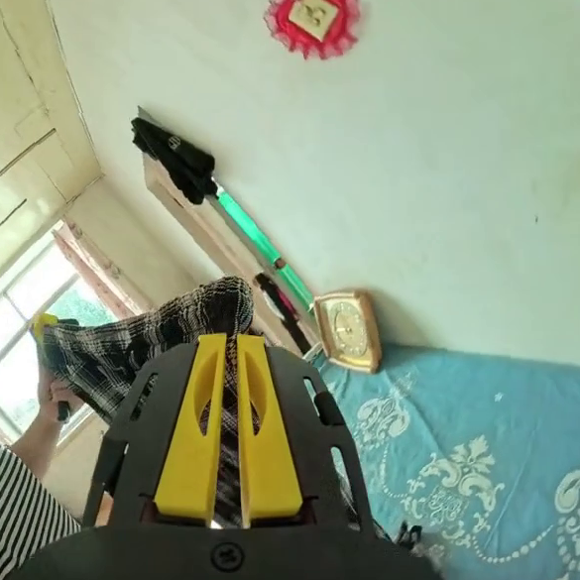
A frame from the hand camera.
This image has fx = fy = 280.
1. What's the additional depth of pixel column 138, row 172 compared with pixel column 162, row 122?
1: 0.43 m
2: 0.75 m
2
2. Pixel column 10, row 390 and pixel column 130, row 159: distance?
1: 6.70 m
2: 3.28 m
2
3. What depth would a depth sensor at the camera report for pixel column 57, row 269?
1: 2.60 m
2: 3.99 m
1
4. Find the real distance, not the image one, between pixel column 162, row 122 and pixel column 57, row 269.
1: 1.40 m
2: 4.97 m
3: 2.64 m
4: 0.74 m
3
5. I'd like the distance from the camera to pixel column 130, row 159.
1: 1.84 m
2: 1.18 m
1
